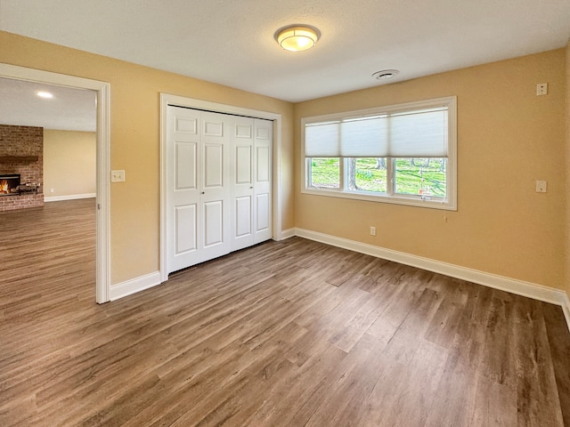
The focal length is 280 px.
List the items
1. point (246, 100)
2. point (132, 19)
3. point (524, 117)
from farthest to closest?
point (246, 100) → point (524, 117) → point (132, 19)

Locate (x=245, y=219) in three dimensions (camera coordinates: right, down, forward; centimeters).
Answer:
(-64, 9, 447)

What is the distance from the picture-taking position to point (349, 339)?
2.22m

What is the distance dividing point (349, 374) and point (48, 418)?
176 cm

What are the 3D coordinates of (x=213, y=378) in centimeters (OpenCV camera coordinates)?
(-47, 109, 181)

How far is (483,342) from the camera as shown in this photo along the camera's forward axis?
2.17 m

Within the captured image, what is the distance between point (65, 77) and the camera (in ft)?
8.11

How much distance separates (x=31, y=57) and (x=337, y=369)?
11.4 feet

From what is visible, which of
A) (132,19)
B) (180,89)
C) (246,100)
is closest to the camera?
(132,19)

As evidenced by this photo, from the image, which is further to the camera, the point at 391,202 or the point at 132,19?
the point at 391,202

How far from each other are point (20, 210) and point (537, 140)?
35.3ft

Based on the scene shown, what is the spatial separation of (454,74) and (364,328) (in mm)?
3027

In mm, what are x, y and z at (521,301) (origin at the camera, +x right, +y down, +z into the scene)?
(2415, 896, 2811)

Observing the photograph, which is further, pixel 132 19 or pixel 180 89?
pixel 180 89

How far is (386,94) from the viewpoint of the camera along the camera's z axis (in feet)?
12.3

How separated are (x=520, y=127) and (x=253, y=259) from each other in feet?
11.5

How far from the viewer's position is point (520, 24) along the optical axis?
7.13 feet

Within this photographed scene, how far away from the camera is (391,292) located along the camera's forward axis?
3012 mm

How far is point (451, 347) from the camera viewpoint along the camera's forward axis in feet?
6.93

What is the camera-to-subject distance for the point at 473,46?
2.56 m

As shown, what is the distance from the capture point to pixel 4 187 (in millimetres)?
7605

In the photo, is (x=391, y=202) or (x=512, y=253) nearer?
(x=512, y=253)

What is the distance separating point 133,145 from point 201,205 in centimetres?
115
